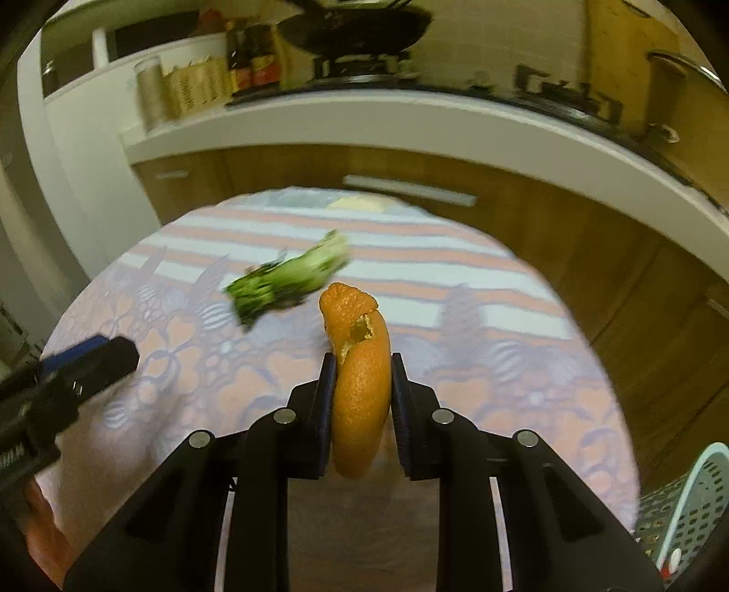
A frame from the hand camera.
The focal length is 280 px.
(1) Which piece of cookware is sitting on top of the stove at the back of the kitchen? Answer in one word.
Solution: wok
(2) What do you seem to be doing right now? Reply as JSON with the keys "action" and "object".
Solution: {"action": "gripping or picking up", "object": "orange carrot-like piece"}
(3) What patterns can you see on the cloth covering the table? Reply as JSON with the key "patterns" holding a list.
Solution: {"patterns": ["stripes", "flowers"]}
(4) Which one is less deep in the scene, the surface at <569, 339> or the kitchen counter @ <365, 123>? Answer in a sentence.
Solution: The closer one is the surface at <569, 339>.
(5) Which of the spot @ <360, 383> and the patterned tablecloth @ <501, 378> is at the greater distance from the camera? Answer in a sentence.
Solution: It would be the patterned tablecloth.
(6) Which lies at a shorter distance from the camera: the surface at <484, 78> or the green leafy vegetable scrap @ <287, 283>? Answer in a sentence.
Solution: The nearer one is the green leafy vegetable scrap @ <287, 283>.
